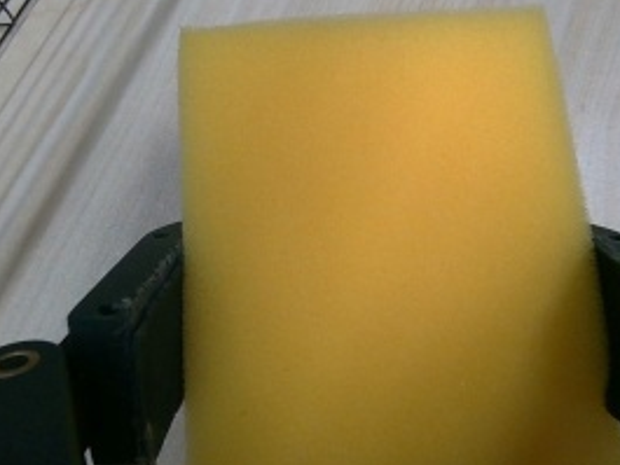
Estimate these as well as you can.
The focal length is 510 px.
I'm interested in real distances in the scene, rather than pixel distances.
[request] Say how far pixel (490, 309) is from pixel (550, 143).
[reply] Roughly 1.2 in in a straight line.
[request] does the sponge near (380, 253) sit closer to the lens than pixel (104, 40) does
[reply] yes
